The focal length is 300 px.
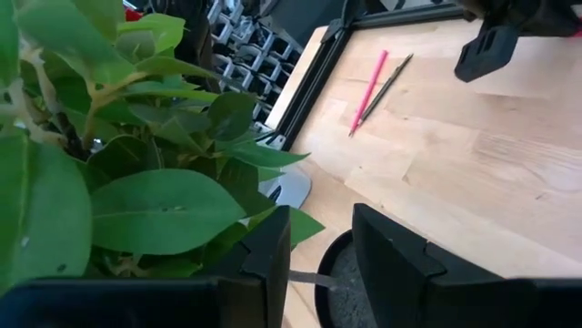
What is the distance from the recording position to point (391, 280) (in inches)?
2.87

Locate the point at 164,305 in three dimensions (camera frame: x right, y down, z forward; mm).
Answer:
(-15, 17, 35)

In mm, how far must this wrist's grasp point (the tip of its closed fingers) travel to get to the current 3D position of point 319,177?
441

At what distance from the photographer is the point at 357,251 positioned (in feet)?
0.323

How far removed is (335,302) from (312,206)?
0.231 meters

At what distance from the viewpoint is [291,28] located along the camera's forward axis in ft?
6.533

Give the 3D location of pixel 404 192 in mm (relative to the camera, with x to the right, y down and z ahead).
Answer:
(151, 36, 396)

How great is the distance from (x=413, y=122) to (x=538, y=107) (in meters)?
0.147

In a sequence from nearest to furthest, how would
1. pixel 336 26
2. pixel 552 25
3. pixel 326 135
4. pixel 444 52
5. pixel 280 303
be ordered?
1. pixel 280 303
2. pixel 552 25
3. pixel 444 52
4. pixel 326 135
5. pixel 336 26

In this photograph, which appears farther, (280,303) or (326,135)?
(326,135)

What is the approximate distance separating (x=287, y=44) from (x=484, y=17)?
2088 mm

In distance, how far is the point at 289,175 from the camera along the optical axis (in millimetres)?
612

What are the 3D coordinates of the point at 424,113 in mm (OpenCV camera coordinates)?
(189, -75, 419)

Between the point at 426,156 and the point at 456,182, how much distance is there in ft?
0.187

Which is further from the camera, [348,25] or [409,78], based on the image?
[348,25]

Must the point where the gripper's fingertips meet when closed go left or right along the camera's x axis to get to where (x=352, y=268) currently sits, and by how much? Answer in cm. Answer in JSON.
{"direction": "right", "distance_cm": 5.4}

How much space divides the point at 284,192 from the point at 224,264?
0.541 meters

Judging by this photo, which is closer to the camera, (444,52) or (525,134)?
(525,134)

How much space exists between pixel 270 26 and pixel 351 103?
5.888 feet

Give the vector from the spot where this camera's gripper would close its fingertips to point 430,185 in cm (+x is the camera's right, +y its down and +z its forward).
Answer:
(16.4, 0.6, 26.2)

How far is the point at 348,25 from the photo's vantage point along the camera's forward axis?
0.636 metres

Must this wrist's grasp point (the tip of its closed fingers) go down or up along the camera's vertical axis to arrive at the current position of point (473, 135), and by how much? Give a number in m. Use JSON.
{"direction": "up", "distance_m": 0.055}

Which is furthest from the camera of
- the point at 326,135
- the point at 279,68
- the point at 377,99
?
the point at 279,68

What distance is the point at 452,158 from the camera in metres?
0.362

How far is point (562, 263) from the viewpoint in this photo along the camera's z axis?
0.817 feet

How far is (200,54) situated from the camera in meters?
0.375

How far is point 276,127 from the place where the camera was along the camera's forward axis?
0.709 m
